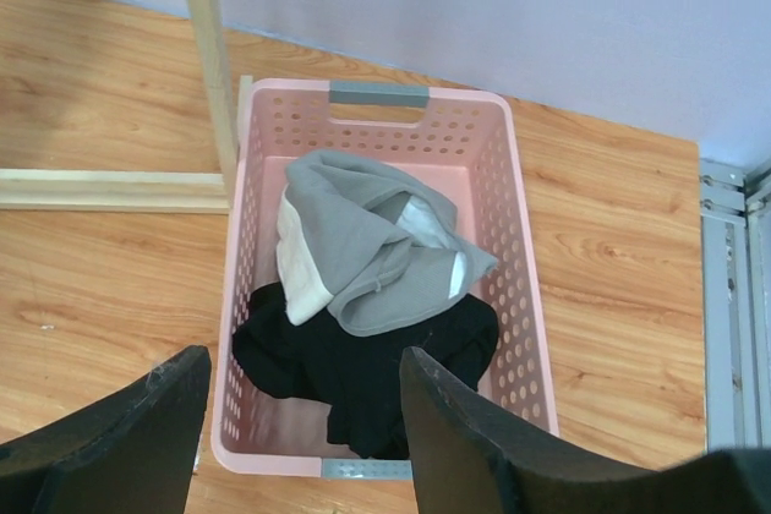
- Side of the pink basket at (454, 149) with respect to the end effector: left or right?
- In this image, the pink basket sits on the gripper's right.
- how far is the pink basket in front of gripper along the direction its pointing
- Depth-wise, along the approach, the pink basket lies in front of the fingers by 12.5 in.
